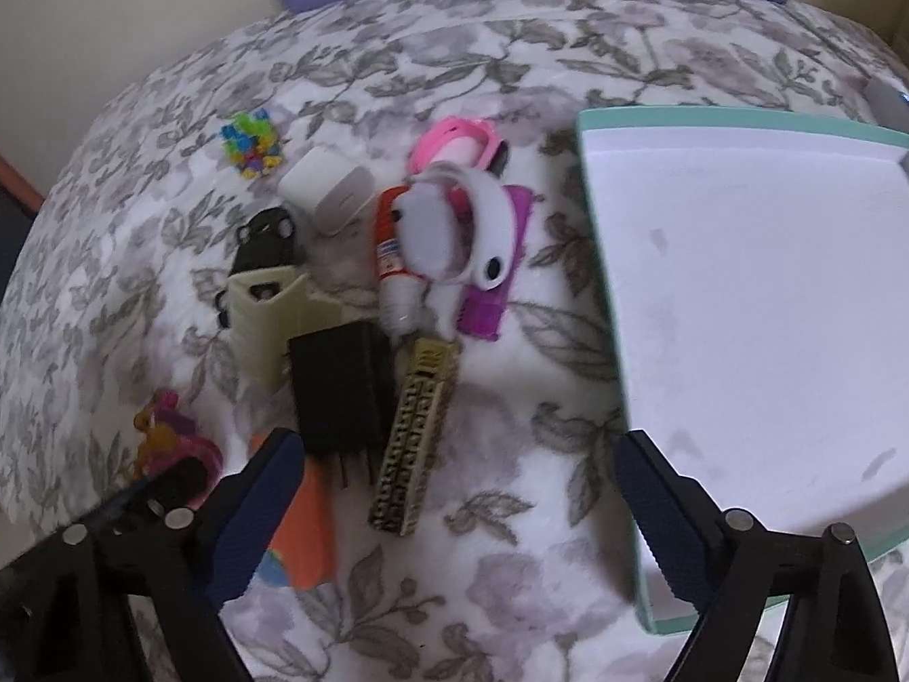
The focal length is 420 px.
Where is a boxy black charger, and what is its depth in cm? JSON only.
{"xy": [339, 386], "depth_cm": 16.1}
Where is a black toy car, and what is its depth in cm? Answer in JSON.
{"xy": [265, 244], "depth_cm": 20.8}
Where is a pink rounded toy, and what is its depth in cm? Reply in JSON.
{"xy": [455, 142], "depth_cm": 23.5}
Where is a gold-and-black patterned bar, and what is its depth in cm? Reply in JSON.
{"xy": [417, 440], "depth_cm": 15.5}
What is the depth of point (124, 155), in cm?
37.1
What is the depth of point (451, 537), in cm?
15.5
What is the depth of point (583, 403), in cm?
16.5
